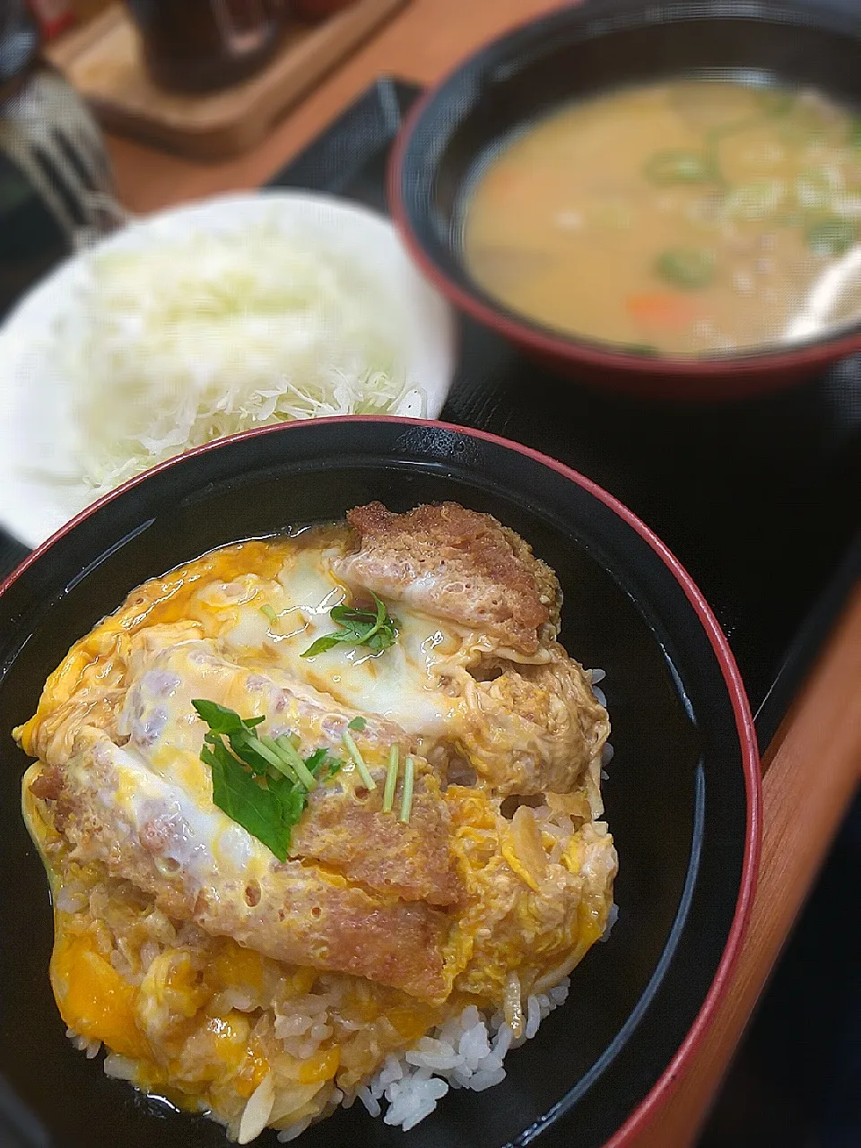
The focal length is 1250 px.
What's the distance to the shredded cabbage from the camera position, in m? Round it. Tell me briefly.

Roughly 0.39 m from the viewpoint.

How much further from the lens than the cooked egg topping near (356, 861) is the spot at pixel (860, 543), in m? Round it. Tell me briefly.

I'd say 0.11 m.

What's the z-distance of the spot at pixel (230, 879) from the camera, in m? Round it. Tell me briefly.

The depth is 0.23 m.

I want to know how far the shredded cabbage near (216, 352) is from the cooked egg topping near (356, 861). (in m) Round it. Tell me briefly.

approx 0.20 m

